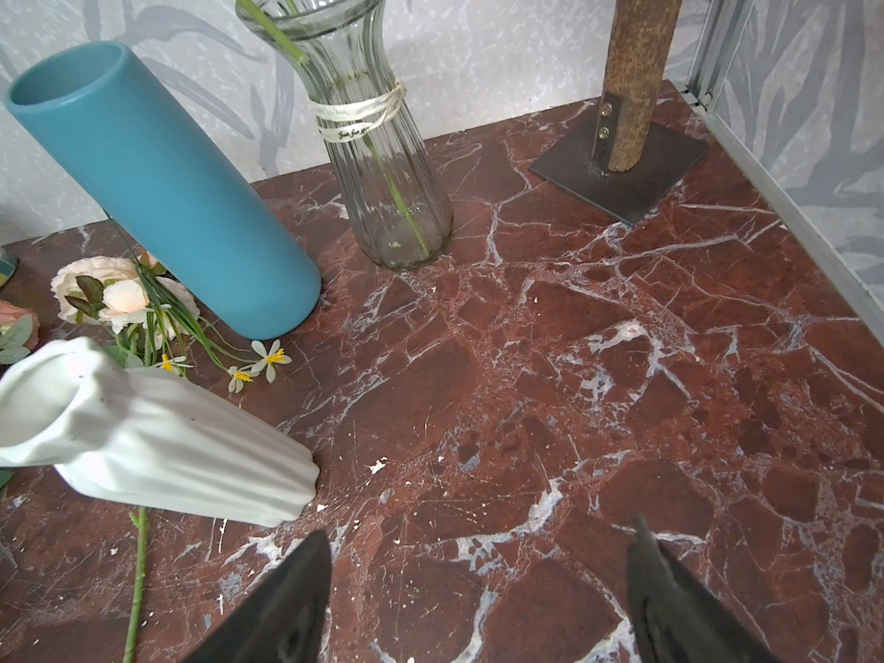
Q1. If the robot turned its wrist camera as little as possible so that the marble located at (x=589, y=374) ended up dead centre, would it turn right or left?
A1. right

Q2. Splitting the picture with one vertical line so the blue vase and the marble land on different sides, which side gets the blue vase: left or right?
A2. left

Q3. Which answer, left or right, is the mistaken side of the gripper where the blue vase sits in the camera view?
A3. right

